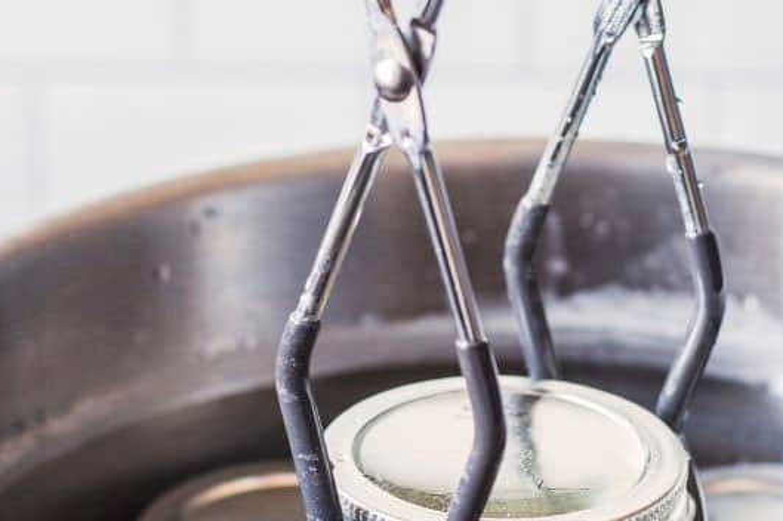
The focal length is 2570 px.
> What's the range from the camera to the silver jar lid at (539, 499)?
Approx. 20.0 inches.
